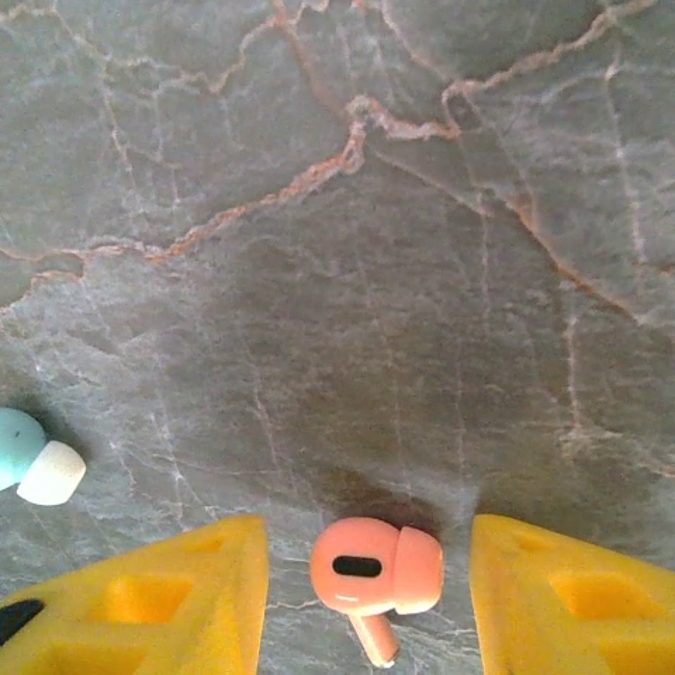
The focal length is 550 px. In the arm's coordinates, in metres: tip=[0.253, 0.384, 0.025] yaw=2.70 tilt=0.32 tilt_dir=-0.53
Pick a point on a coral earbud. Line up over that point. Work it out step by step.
Coral earbud: at (376, 568)
Going straight down, the gripper lands at: (369, 539)
Offset right in the picture ≈ 0.002 m
Offset up in the picture ≈ -0.002 m
Picture right, in the arm's axes = (cos(yaw), sin(yaw)) = (cos(2.70), sin(2.70)) = (-0.904, 0.427)
Picture up, in the arm's axes = (-sin(yaw), cos(yaw)) = (-0.427, -0.904)
Move = offset right · picture right + offset up · picture up = 0.002 · (-0.904, 0.427) + (-0.002) · (-0.427, -0.904) = (-0.001, 0.003) m
Target = tip + move = (0.253, 0.384) + (-0.001, 0.003) = (0.252, 0.387) m
Distance to move = √((-0.001)² + 0.003²) = 0.003 m
Already lined up (within 0.02 m)? 0.003 < 0.02, so yes
